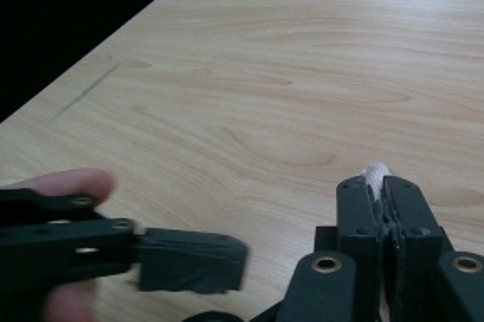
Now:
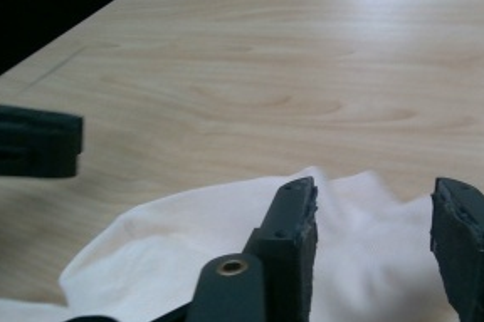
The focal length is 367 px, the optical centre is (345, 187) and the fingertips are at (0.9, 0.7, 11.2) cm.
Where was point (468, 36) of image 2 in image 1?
out of view
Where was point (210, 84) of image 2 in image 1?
[246, 128]
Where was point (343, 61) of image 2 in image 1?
[398, 110]
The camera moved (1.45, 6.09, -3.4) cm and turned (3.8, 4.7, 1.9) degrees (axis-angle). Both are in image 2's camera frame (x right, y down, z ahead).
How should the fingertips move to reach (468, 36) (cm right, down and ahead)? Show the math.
Same point in image 1: out of view, so can't triangulate
Depth by eye ≈ 26.7 cm
Right of the camera = (x - centre x) * depth / focal length = (468 - 345) * 26.7 / 367 = 8.9 cm
Down from the camera = (y - centre y) * depth / focal length = (36 - 187) * 26.7 / 367 = -11.0 cm
Offset = (right, down, depth) - fingertips = (8.9, -11.0, 26.7) - (0.9, 0.7, 11.2) = (8.0, -11.7, 15.5) cm
Between the fingers? no
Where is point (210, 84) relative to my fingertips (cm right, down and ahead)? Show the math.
Same point in image 1: (246, 128)
Lens distortion: small
With the camera's turn undone = (246, 128) rotated by (-3.8, -4.7, -1.9) degrees = (212, 155)
Disparity in y = 155 - 84 = 71 px
Pixels from centre = 155 - 187 = -32 px
Depth = (focal length * move down - pixels from centre * move ahead) / disparity = (367 * 6.09 - (-32) * (-3.4)) / 71 = (2235.03 - 108.8) / 71 = 2126.23 / 71 = 29.9 cm
Right of the camera = (x - centre x) * depth / focal length = (210 - 345) * 29.9 / 367 = -11.0 cm
Down from the camera = (y - centre y) * depth / focal length = (84 - 187) * 29.9 / 367 = -8.4 cm
Offset = (right, down, depth) - fingertips = (-11.0, -8.4, 29.9) - (0.9, 0.7, 11.2) = (-11.9, -9.1, 18.7) cm
Between the fingers? no
